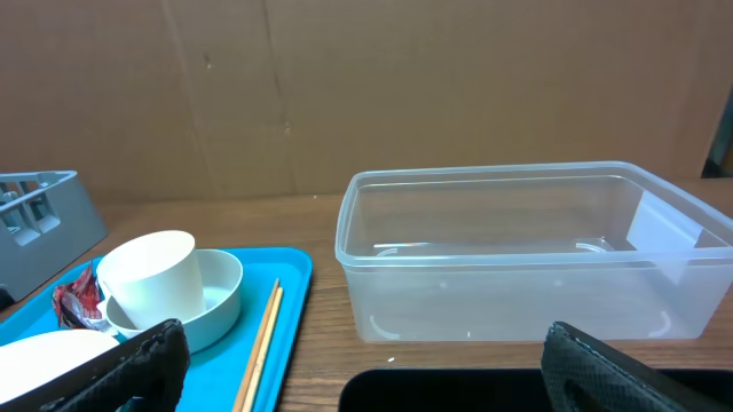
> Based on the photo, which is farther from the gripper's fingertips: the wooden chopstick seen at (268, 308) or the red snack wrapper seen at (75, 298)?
the red snack wrapper
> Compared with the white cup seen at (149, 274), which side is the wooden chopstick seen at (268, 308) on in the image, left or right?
right
